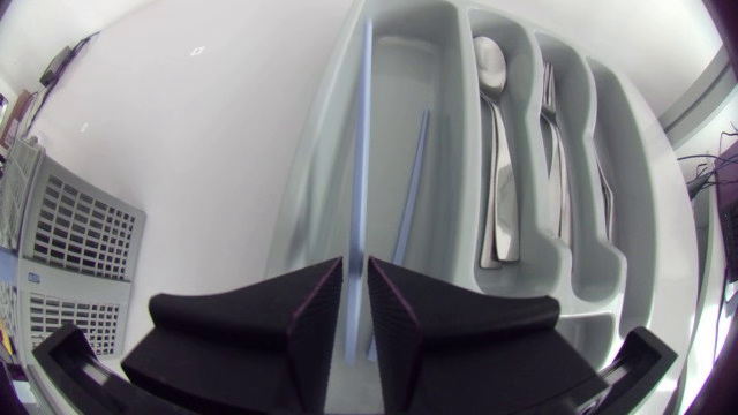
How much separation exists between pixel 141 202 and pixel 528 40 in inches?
14.36

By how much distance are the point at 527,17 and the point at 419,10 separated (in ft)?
0.792

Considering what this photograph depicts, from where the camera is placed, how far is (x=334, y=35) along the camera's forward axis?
0.766ft

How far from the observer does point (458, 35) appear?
0.514ft

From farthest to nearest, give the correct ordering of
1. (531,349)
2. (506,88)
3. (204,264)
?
1. (506,88)
2. (204,264)
3. (531,349)

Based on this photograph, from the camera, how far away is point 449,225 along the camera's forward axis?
0.128 m

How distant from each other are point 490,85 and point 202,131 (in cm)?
25.0

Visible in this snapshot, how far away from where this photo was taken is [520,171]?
16.2 centimetres

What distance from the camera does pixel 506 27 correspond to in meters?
0.171

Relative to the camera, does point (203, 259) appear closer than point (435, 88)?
Yes

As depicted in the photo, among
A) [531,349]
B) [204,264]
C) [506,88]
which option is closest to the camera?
[531,349]

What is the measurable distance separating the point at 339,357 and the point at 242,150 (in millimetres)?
162

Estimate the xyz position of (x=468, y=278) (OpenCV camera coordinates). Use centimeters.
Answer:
(5.0, 3.8, 10.7)

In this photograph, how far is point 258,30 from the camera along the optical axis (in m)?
0.245

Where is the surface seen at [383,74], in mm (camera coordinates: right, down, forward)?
(21, -103, 209)

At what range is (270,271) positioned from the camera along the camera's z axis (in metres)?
0.110

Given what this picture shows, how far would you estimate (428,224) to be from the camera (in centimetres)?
15.9

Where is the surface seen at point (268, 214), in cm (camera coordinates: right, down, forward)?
(-6.1, 1.4, 16.9)

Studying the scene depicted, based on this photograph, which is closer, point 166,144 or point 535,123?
point 535,123

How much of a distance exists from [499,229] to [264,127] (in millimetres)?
188

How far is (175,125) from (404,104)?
0.212 meters

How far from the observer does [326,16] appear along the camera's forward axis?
248 millimetres

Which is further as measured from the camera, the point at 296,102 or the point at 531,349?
the point at 296,102
